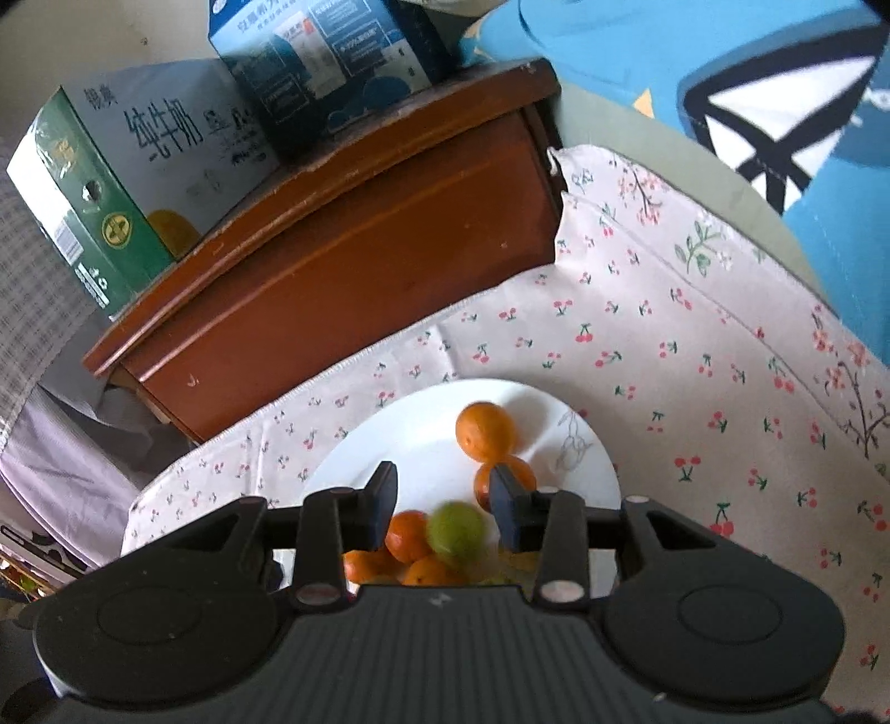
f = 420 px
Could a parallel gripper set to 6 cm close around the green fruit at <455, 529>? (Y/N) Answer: Y.
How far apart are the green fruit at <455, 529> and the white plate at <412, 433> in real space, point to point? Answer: ~10.1 cm.
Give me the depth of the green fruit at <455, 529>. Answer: ~18.2 cm.
